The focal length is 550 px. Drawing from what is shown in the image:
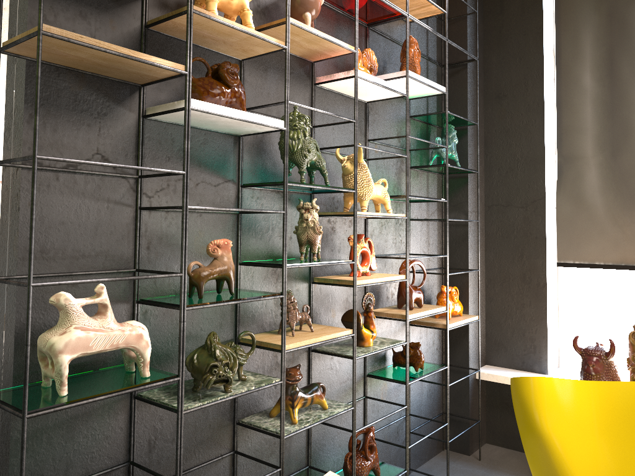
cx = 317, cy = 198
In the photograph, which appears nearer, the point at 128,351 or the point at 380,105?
the point at 128,351

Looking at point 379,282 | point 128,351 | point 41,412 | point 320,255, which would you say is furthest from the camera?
point 379,282

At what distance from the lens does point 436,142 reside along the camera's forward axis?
11.7 feet

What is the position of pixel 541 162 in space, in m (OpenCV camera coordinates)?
(1.57, -0.25, 3.85)

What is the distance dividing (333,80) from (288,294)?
3.55 ft

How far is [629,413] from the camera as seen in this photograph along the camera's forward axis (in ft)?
7.76

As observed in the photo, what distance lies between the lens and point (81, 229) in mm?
1819

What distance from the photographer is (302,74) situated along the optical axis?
2745 millimetres

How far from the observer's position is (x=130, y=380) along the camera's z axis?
5.62 ft

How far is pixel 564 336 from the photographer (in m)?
3.95

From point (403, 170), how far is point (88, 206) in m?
2.14

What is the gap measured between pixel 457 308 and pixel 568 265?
2.69 ft

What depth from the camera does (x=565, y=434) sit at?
2370 millimetres

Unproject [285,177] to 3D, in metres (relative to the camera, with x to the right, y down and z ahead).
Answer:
(-0.13, -0.08, 2.21)

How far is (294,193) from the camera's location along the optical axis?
2670 millimetres

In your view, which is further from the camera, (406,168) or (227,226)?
(406,168)

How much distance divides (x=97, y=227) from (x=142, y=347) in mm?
439

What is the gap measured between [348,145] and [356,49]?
46cm

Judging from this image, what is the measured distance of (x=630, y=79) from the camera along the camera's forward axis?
11.5ft

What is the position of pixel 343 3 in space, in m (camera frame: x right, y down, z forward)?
(0.14, -1.04, 2.93)

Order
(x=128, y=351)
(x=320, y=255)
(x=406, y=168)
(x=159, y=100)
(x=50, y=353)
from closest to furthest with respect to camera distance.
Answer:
(x=50, y=353) → (x=128, y=351) → (x=159, y=100) → (x=320, y=255) → (x=406, y=168)

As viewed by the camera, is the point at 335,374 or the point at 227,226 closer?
the point at 227,226

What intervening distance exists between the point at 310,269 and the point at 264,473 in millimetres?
945
